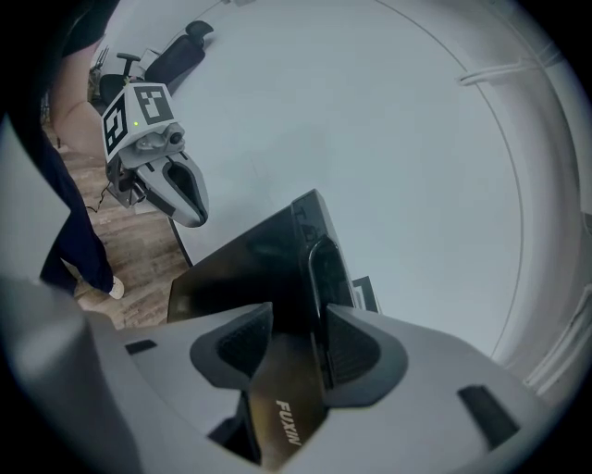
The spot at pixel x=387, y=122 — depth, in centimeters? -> Approx. 36.8 centimeters
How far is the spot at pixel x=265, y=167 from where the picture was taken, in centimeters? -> Approx. 55.1 centimeters
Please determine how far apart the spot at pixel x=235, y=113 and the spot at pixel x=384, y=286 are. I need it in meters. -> Approx. 1.077 meters
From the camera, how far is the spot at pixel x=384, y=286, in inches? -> Approx. 20.3 inches
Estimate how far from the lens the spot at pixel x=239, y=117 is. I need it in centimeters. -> Approx. 53.1 centimeters
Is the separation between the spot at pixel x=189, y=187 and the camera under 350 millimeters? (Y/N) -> Y
